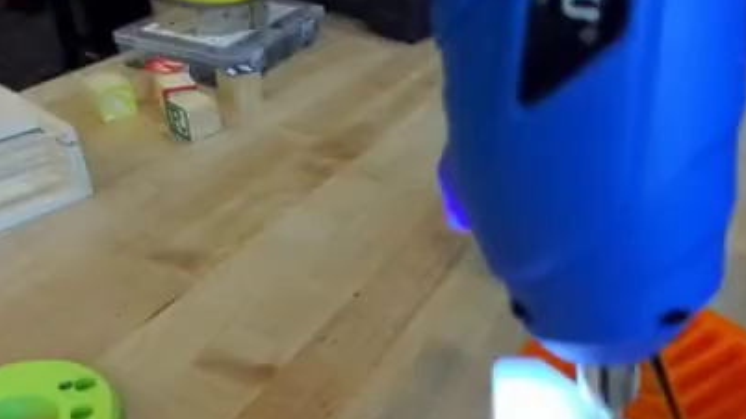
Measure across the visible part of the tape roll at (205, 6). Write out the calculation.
Real size ≈ 10.8 cm
Opposite edges: (153, 6), (266, 6)
Size in pixels = 266 - 153 = 113 px
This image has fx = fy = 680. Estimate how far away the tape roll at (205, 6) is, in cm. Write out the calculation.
Depth = focal length × real size / size in pixels = 680 × 10.8 / 113 = 65.0 cm
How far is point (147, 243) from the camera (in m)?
0.453
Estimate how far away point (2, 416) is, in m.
0.322
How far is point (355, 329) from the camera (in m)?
0.409
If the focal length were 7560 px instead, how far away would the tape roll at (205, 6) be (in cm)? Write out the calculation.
Depth = focal length × real size / size in pixels = 7560 × 10.8 / 113 = 722.5 cm
